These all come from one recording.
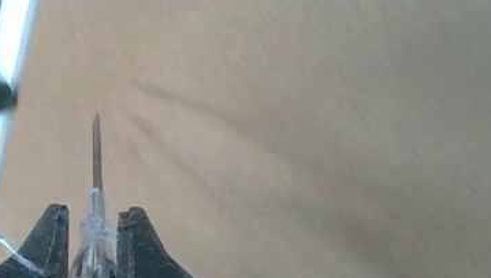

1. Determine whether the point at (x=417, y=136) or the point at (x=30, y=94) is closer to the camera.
The point at (x=417, y=136) is closest.
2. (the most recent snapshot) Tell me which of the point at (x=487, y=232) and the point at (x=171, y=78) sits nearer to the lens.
The point at (x=487, y=232) is closer to the camera.
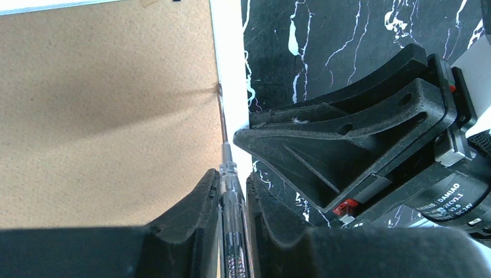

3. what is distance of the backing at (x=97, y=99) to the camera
It's 16.2 centimetres away.
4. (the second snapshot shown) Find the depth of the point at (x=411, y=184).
It's about 14.9 centimetres away.
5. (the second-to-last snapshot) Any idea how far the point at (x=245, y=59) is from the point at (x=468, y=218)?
Roughly 8.5 centimetres.
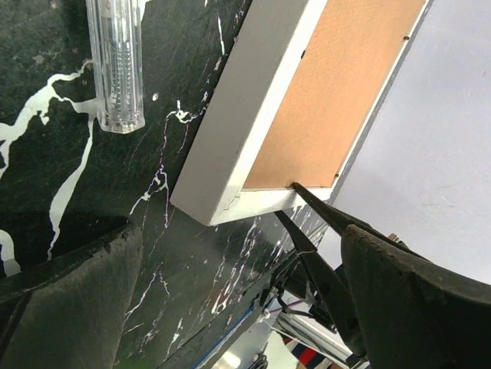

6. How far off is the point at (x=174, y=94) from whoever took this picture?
The camera is 13.2 centimetres from the point at (x=174, y=94).
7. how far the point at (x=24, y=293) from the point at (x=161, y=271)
Somewhere around 12.4 centimetres.
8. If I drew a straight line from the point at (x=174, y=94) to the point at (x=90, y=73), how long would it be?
They're about 4.0 centimetres apart.
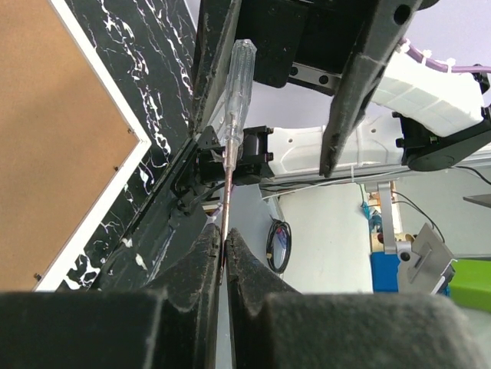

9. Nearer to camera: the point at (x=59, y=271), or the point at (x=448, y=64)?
Pretty sure it's the point at (x=59, y=271).
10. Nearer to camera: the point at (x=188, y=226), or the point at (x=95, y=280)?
the point at (x=95, y=280)
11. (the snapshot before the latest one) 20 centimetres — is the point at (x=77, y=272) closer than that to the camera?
Yes.
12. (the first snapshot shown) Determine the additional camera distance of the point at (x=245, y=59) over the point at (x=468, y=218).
Approximately 3.1 centimetres.
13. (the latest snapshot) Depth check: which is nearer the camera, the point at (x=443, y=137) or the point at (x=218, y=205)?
That would be the point at (x=443, y=137).
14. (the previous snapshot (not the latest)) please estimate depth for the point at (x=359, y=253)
Roughly 12.5 centimetres from the viewpoint.
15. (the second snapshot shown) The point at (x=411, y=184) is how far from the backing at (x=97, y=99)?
approx 17.8 centimetres
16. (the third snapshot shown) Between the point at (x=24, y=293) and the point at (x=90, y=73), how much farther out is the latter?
Looks like 2.5 centimetres.
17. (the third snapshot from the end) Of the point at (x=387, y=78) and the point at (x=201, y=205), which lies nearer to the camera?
It's the point at (x=201, y=205).
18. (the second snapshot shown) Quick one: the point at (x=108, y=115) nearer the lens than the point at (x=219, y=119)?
Yes.
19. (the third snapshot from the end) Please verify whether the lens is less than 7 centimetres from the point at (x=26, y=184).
No.
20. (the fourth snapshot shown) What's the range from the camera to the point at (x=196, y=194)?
Its depth is about 57.8 centimetres.
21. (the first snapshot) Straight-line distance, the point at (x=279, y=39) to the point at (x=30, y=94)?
I get 12.9 centimetres.
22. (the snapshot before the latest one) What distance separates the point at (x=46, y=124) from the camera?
It's about 9.1 centimetres away.
